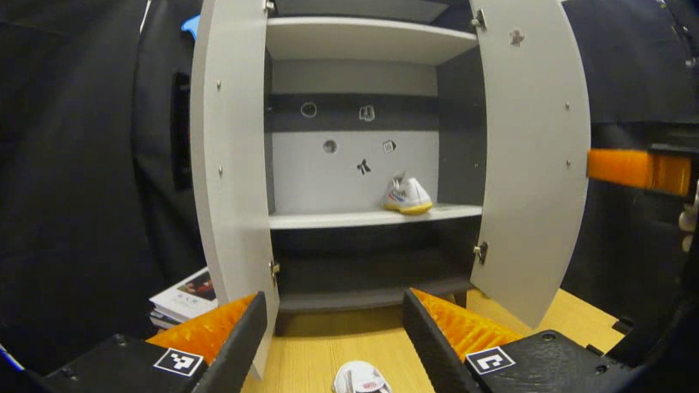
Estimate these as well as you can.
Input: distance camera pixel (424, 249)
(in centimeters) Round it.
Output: 76 cm
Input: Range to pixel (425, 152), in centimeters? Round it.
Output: 80 cm
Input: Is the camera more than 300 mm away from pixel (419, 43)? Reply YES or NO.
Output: YES
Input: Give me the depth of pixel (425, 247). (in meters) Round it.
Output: 0.78 m
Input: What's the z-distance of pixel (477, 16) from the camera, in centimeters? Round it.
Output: 46 cm
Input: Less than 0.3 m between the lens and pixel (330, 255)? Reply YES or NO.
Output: NO
